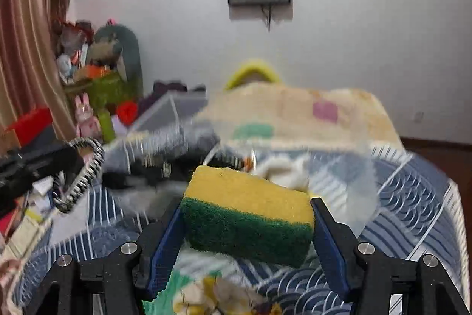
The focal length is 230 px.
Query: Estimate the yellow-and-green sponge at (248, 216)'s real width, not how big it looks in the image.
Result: 42 mm
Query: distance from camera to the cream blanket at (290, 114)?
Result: 735 mm
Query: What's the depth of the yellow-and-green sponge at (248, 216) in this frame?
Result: 97 mm
